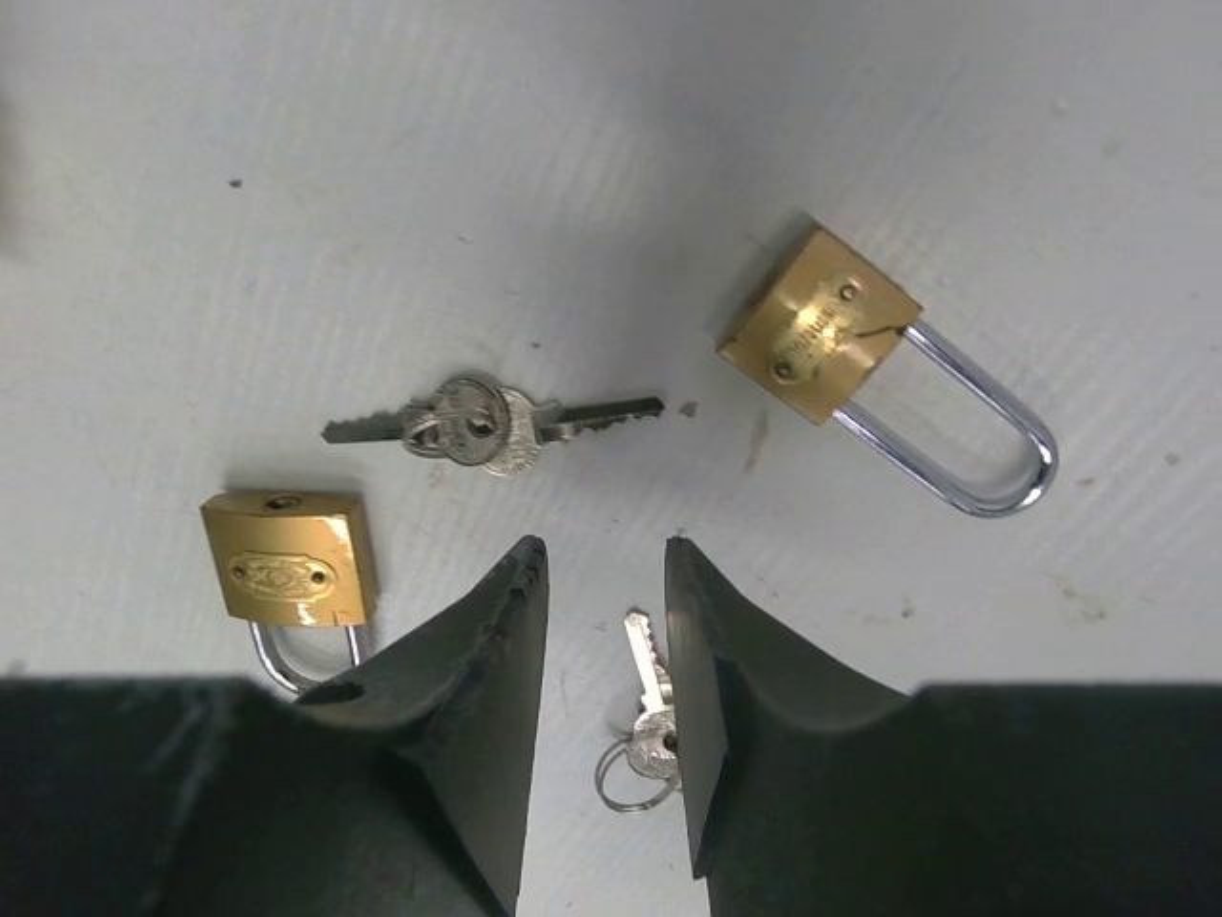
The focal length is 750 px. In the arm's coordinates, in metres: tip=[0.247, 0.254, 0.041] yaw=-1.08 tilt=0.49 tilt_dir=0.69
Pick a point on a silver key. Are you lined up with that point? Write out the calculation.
Silver key: pixel (655, 736)
Where the gripper would land: (618, 501)
Offset right in the image ≈ 0.011 m
Offset up in the image ≈ -0.069 m
Image right, in the arm's axes = (cos(yaw), sin(yaw)) = (cos(-1.08), sin(-1.08)) = (0.471, -0.882)
Image up, in the arm's axes = (-sin(yaw), cos(yaw)) = (0.882, 0.471)
Move = offset right × image right + offset up × image up = 0.011 × (0.471, -0.882) + (-0.069) × (0.882, 0.471) = (-0.056, -0.042) m
Goal = tip + move = (0.247, 0.254) + (-0.056, -0.042) = (0.191, 0.212) m
Distance to move = √((-0.056)² + (-0.042)²) = 0.070 m
Lined up (within 0.02 m)? 0.070 ≥ 0.02, so no
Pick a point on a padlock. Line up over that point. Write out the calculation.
Padlock: pixel (833, 314)
Where the gripper would land: (618, 501)
Offset right in the image ≈ 0.041 m
Offset up in the image ≈ 0.047 m
Image right, in the arm's axes = (cos(yaw), sin(yaw)) = (cos(-1.08), sin(-1.08)) = (0.471, -0.882)
Image up, in the arm's axes = (-sin(yaw), cos(yaw)) = (0.882, 0.471)
Move = offset right × image right + offset up × image up = 0.041 × (0.471, -0.882) + 0.047 × (0.882, 0.471) = (0.061, -0.014) m
Goal = tip + move = (0.247, 0.254) + (0.061, -0.014) = (0.308, 0.240) m
Distance to move = √(0.061² + (-0.014)²) = 0.063 m
Lined up before the move (within 0.02 m)? 0.063 ≥ 0.02, so no
